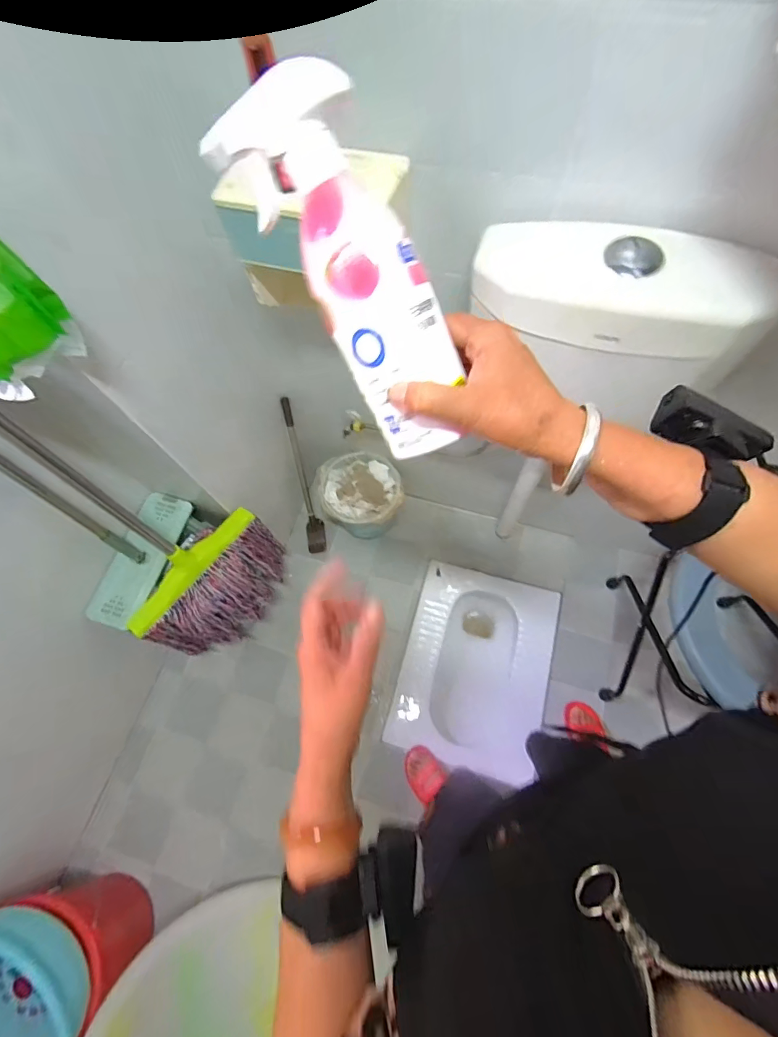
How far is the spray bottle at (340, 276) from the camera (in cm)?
27.3
